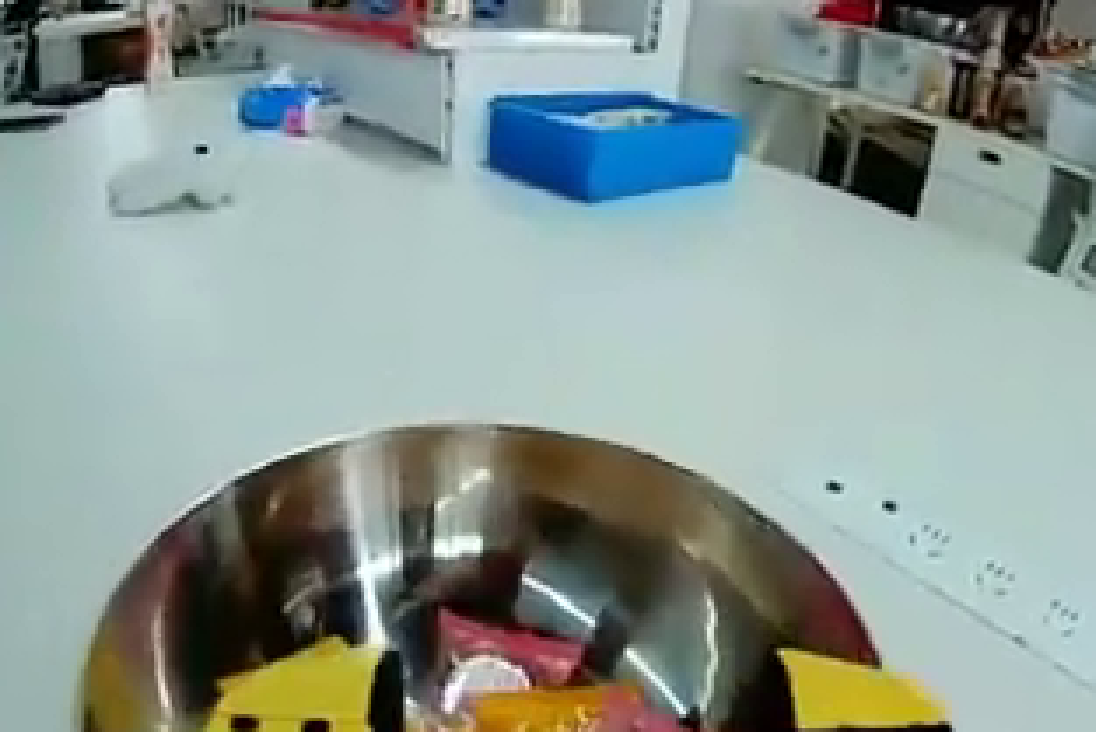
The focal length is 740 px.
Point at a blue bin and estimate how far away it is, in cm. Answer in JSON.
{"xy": [597, 162], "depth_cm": 78.4}
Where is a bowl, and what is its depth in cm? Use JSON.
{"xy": [572, 537], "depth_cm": 23.1}
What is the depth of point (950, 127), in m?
1.999
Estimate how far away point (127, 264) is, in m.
0.549
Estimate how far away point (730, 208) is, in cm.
83.4
